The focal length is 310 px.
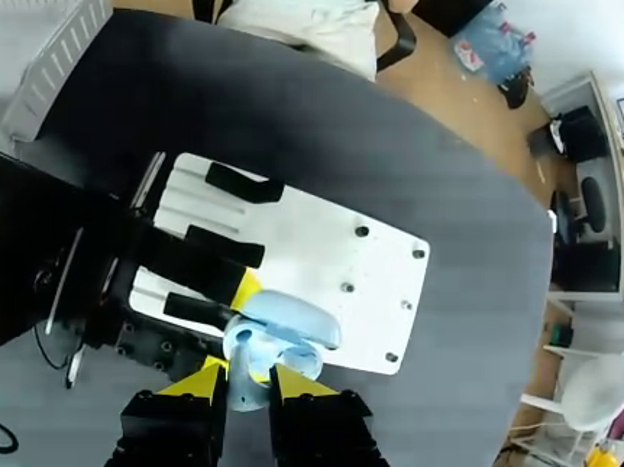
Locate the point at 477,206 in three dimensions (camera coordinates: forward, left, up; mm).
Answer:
(408, -247, 44)

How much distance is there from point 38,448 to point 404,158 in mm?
570

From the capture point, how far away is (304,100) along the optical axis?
0.332 m

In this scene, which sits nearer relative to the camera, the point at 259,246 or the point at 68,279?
the point at 68,279

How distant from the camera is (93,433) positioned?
0.671ft

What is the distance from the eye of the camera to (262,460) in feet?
0.863

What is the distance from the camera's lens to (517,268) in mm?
436

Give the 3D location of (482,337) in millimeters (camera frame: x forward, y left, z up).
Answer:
(390, -263, -146)

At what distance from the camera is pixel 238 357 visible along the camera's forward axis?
11.6 centimetres

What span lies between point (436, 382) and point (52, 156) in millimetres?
534

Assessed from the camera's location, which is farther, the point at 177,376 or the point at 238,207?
the point at 238,207

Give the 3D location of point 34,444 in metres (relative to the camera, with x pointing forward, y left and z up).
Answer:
(0.170, 0.300, -0.237)

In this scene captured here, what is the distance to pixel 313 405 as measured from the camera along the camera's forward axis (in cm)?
8.6

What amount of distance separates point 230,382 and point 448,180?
1.257 feet

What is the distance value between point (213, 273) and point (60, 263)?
0.073 m

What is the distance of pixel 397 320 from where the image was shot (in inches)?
12.94

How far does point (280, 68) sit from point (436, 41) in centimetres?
187.1

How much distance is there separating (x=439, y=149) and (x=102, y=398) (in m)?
0.506

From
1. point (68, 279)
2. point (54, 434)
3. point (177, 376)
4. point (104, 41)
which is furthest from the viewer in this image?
point (104, 41)

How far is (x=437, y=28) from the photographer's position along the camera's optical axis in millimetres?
1622

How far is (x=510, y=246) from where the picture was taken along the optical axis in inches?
17.01

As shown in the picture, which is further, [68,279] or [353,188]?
[353,188]

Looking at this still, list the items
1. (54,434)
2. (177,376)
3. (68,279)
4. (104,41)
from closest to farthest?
(68,279)
(177,376)
(54,434)
(104,41)
